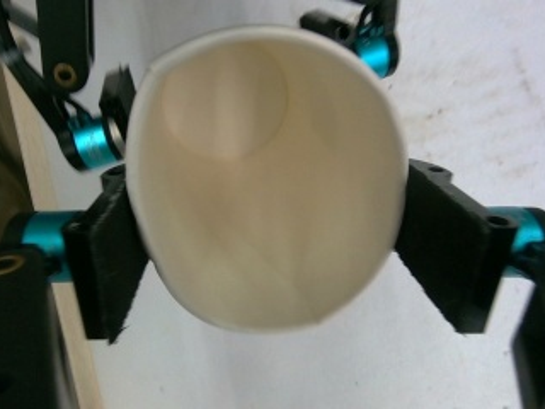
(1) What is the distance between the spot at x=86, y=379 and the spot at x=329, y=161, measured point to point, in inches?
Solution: 6.0 inches
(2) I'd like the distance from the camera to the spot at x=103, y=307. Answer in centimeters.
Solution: 7.1 centimeters
